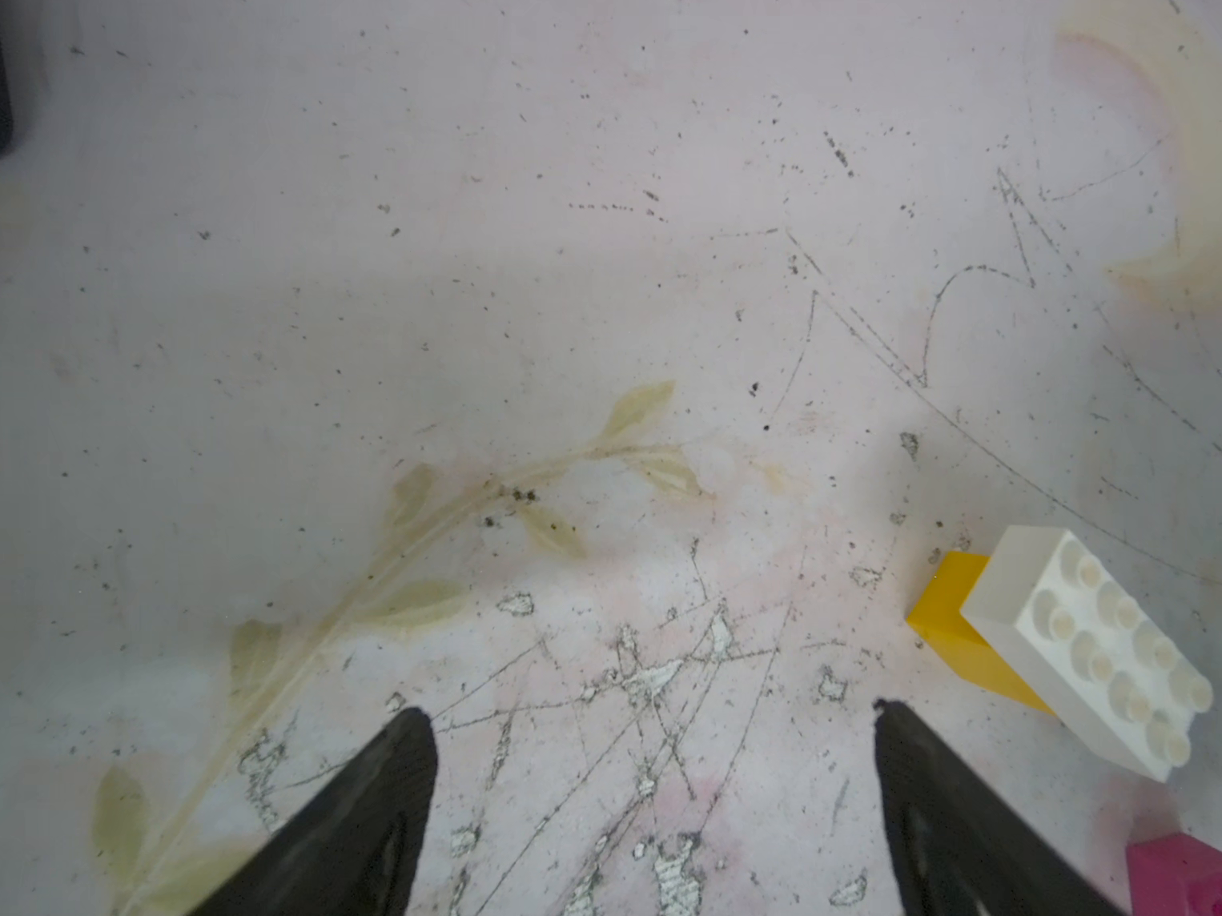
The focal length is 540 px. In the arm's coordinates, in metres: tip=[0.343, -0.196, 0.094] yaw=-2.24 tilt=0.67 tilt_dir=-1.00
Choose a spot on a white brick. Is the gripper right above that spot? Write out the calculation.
White brick: pixel (1095, 647)
Spot straight below the gripper: (593, 645)
Offset right in the image ≈ 0.126 m
Offset up in the image ≈ 0.005 m
Image right, in the arm's axes = (cos(yaw), sin(yaw)) = (cos(-2.24), sin(-2.24)) = (-0.620, -0.784)
Image up, in the arm's axes = (-sin(yaw), cos(yaw)) = (0.784, -0.620)
Move = offset right · image right + offset up · image up = 0.126 · (-0.620, -0.784) + 0.005 · (0.784, -0.620) = (-0.074, -0.102) m
New position = tip + move = (0.343, -0.196) + (-0.074, -0.102) = (0.269, -0.298) m
Length of the move = √((-0.074)² + (-0.102)²) = 0.126 m
Lined up (within 0.02 m)? 0.126 ≥ 0.02, so no
